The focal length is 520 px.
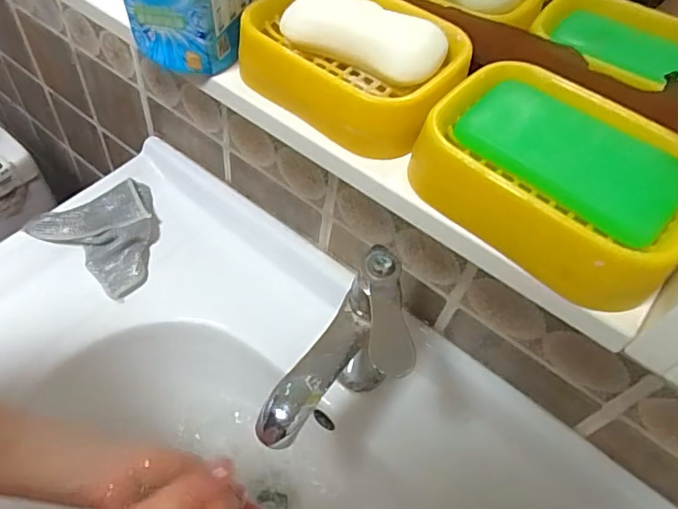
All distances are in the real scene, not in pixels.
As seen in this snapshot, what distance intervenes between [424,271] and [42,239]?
0.435m

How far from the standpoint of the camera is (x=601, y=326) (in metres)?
0.245

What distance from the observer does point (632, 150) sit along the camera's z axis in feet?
0.825

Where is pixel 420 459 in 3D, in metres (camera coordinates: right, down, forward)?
(0.084, 0.217, 0.579)

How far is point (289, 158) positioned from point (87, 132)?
53.1 cm

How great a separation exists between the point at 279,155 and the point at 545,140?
335 mm

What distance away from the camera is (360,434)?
1.928ft

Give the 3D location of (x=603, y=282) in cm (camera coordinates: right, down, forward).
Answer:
(10.7, 1.1, 22.8)

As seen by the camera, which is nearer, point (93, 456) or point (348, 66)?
point (348, 66)

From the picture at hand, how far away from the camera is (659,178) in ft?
0.808

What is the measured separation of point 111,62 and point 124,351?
36.7 cm

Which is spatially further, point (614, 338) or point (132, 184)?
point (132, 184)

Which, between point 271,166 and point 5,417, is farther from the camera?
point 271,166

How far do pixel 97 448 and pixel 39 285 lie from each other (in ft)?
0.930

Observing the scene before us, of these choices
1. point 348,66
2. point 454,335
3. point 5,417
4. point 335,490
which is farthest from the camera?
point 335,490

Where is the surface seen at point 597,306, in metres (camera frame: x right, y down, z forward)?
(0.110, 0.022, 0.240)

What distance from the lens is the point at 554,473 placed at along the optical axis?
1.734 feet

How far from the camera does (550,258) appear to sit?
0.777 ft

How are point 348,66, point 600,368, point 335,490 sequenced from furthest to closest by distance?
point 335,490
point 600,368
point 348,66

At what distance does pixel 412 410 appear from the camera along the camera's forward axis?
57.2 centimetres

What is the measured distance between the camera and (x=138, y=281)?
1.932 ft

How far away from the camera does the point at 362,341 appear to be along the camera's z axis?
424mm

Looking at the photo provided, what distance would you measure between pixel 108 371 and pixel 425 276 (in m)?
0.393
